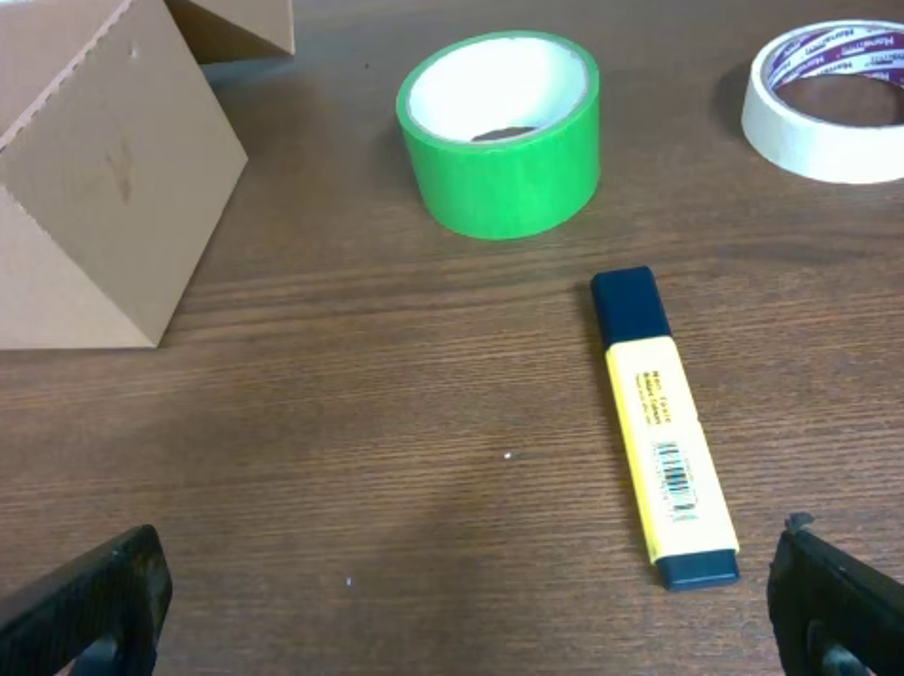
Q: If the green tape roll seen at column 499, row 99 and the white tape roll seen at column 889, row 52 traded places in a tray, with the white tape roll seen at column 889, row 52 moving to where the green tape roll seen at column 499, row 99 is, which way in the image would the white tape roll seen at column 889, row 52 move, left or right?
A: left
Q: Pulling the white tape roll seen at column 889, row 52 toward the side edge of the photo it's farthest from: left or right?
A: left
